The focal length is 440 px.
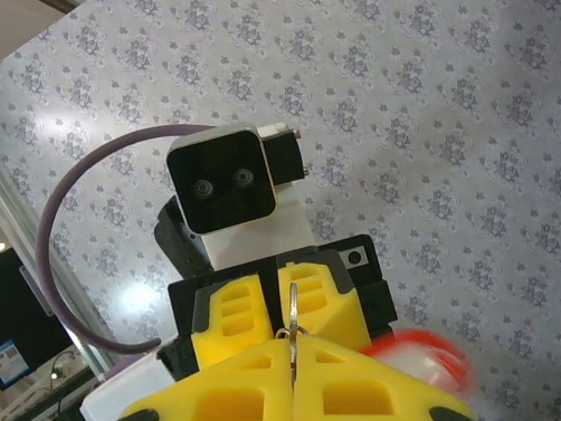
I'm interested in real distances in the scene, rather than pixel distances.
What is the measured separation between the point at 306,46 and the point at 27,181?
0.52 metres

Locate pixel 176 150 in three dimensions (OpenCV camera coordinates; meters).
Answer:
(-0.044, -0.026, 0.184)

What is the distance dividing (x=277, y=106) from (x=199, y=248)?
45.9 cm

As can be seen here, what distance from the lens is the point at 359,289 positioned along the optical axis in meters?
0.20

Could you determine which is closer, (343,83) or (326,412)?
(326,412)

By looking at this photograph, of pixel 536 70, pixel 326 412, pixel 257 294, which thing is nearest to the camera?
pixel 326 412

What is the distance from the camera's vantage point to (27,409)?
2.727 ft

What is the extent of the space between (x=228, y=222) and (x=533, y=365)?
70.3cm

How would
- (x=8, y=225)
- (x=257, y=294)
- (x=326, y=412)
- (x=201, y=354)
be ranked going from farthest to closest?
1. (x=8, y=225)
2. (x=257, y=294)
3. (x=201, y=354)
4. (x=326, y=412)

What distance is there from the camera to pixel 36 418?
2.678ft

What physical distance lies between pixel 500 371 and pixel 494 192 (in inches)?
11.45

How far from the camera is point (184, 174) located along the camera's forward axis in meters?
0.19

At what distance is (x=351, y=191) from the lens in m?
0.69

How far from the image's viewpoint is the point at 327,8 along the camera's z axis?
0.66 metres

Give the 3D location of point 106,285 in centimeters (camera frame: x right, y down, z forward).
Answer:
(-29.6, 12.8, 75.2)

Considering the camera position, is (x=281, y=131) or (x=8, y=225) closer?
(x=281, y=131)

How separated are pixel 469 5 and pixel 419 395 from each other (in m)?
0.72

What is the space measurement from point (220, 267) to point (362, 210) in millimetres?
498

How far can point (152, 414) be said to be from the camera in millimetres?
64

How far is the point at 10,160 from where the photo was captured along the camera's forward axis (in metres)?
0.74

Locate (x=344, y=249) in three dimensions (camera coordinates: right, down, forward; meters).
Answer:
(0.031, 0.019, 0.211)

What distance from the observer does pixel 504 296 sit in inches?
27.09
